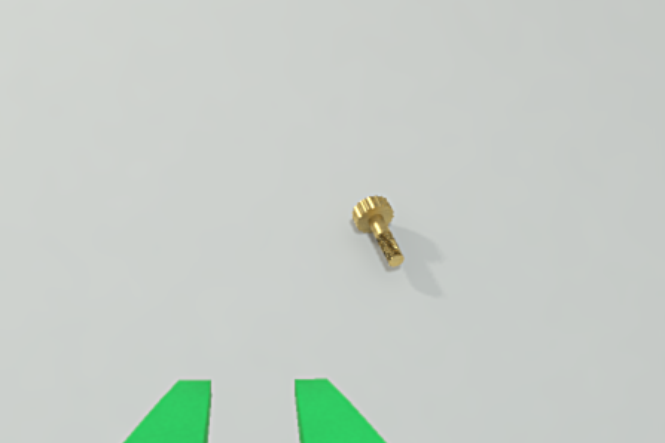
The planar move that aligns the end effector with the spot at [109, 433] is 0.057 metres left and 0.093 metres down.
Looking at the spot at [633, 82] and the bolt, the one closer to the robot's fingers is the bolt.
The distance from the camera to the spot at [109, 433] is 0.320 metres.
